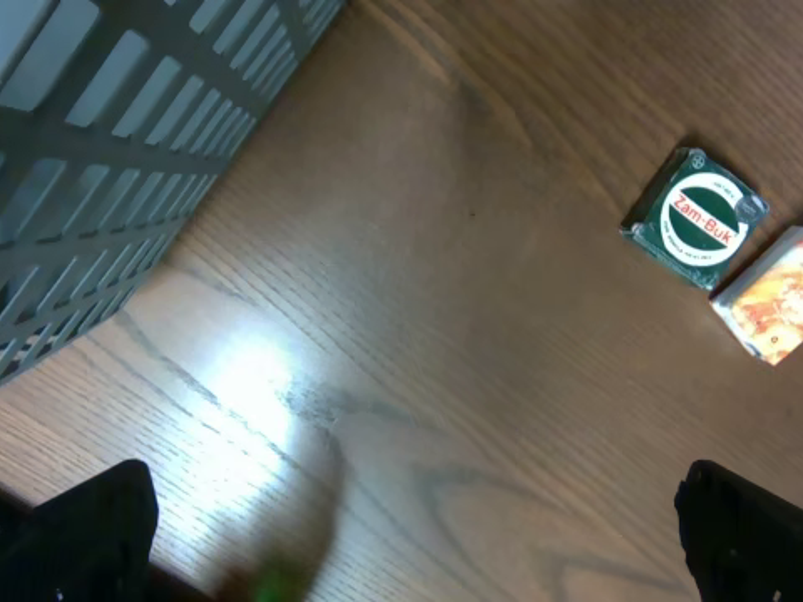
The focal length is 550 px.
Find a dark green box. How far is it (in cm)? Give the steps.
Pixel: (693, 219)
Endpoints: (663, 263), (728, 172)
Size in the image = √((728 - 663)² + (263 - 172)²) = 112 px
Actual size ≈ 6.6 cm
Depth = focal length · actual size / size in the image = 550 · 6.6 / 112 = 32.4 cm
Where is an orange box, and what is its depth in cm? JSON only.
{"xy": [785, 295], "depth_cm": 33.0}
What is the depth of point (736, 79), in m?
0.340
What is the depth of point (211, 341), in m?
0.349
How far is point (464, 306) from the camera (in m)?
0.353
